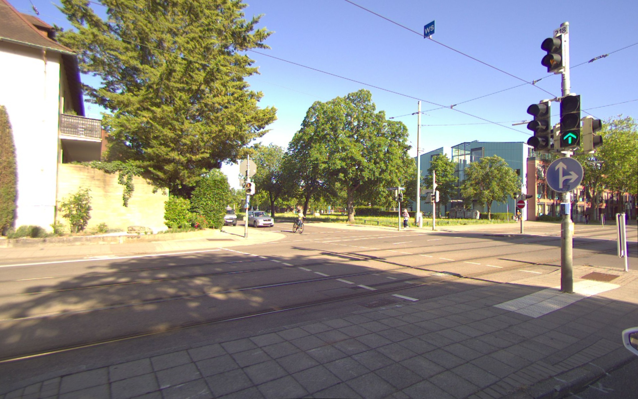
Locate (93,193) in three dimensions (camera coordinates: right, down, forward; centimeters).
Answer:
(-1053, -39, 1508)

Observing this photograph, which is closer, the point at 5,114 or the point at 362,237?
the point at 5,114

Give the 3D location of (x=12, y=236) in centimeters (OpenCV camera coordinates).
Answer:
(-1081, 115, 1143)

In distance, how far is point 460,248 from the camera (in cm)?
1201

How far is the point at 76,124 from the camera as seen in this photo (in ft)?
49.3

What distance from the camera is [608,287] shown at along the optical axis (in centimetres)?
603

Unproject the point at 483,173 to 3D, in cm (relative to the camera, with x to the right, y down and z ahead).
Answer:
(2346, -397, 4722)

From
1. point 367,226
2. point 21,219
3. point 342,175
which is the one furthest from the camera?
point 342,175

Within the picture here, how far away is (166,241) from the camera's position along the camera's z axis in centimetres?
1373

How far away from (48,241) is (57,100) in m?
6.39

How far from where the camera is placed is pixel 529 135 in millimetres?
5995

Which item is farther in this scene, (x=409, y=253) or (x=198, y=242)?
(x=198, y=242)

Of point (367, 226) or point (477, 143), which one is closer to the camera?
point (367, 226)

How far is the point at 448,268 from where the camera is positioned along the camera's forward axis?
7.99m

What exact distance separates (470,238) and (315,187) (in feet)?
80.8

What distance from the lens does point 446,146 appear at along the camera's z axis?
7128 cm

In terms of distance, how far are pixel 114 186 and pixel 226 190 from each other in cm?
550

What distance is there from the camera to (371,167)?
28.6 meters

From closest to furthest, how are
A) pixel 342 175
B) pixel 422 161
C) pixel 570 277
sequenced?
1. pixel 570 277
2. pixel 342 175
3. pixel 422 161

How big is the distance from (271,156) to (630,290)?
45958 millimetres

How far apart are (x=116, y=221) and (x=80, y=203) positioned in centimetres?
177

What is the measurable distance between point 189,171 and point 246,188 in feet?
9.38

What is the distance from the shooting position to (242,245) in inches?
507
